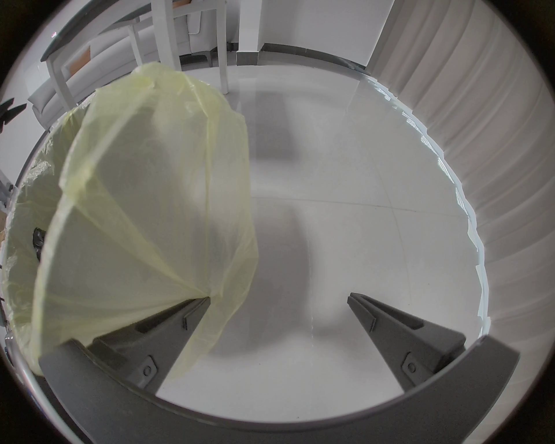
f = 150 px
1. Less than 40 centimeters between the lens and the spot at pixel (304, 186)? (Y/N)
Y
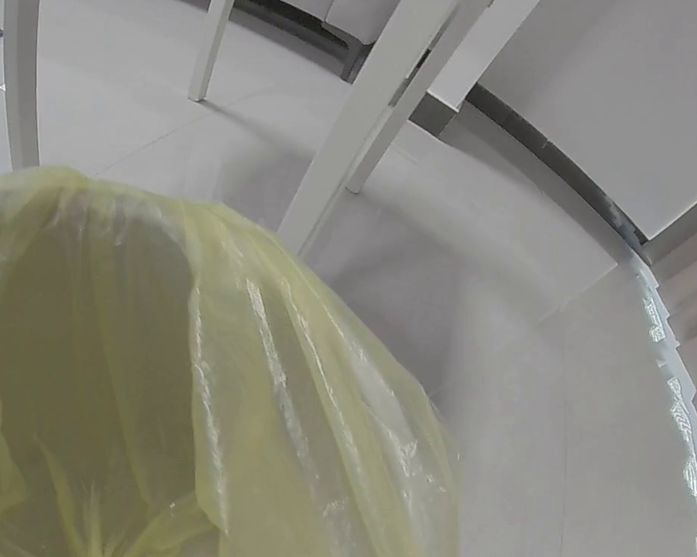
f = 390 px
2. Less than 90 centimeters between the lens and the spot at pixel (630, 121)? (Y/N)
N
